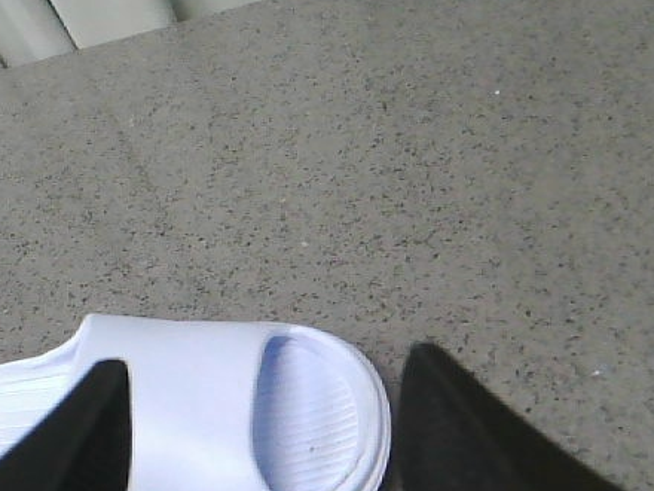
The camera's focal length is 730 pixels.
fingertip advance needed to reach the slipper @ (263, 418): 14 centimeters
